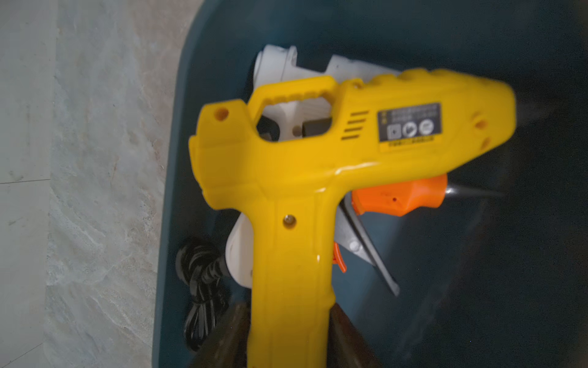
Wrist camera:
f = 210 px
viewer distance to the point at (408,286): 5.1 inches
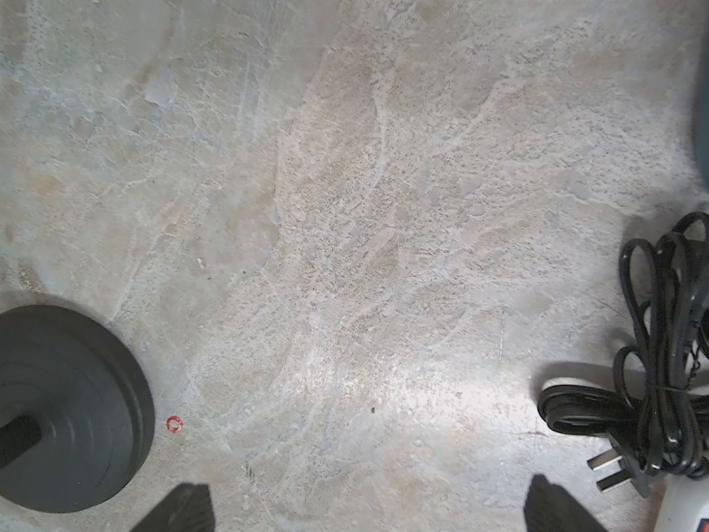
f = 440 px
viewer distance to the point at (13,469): 9.6 inches
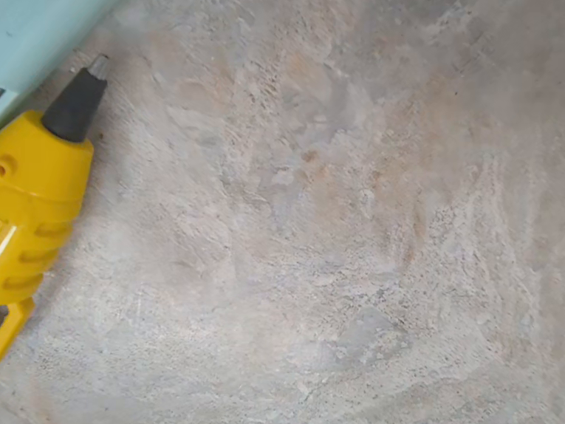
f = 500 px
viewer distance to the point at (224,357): 8.4 inches
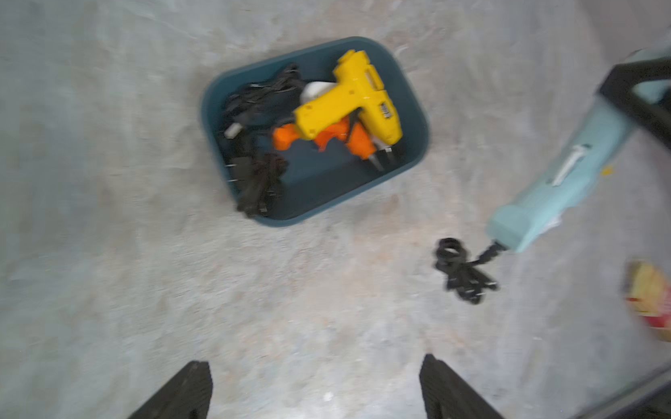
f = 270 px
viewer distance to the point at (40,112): 10.5 inches
